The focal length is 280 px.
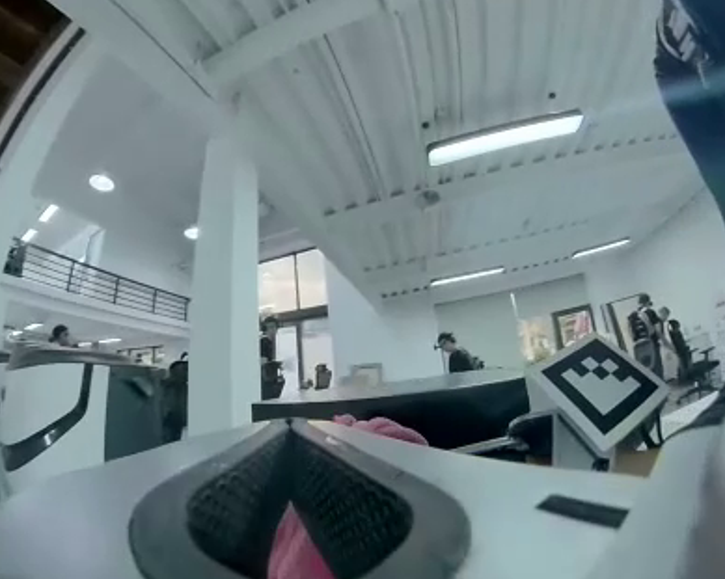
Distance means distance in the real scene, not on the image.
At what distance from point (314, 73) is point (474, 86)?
1119 mm

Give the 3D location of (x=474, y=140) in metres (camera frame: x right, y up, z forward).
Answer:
(0.795, 0.984, 1.803)

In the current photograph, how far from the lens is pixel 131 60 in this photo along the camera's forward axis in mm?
807

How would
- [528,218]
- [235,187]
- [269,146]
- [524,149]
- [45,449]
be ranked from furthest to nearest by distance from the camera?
1. [528,218]
2. [524,149]
3. [269,146]
4. [235,187]
5. [45,449]

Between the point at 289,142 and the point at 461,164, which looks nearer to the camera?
the point at 289,142

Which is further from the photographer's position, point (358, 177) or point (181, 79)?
point (358, 177)

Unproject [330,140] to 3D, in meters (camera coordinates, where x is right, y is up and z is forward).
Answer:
(-0.202, 1.159, 2.037)

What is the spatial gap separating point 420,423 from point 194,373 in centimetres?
111.2

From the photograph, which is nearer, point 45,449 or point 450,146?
point 45,449

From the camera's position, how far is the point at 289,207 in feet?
7.709

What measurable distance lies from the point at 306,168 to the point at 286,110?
62.6cm

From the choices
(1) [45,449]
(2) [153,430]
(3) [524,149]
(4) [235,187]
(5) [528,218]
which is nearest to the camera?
(1) [45,449]

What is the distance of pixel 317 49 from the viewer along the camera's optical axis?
1323 mm

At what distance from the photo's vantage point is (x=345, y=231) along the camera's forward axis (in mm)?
3178

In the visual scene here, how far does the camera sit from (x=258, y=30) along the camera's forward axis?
1.081 m

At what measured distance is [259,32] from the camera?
107.3cm

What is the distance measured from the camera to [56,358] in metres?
0.642

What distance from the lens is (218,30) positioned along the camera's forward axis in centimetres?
104.1

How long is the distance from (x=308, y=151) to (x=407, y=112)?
2.671 feet

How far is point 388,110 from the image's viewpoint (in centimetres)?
186.5

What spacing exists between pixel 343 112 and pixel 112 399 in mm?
2189

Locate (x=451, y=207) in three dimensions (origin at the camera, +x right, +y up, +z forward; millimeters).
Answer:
(1051, 927, 3252)

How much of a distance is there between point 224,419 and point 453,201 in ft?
9.115
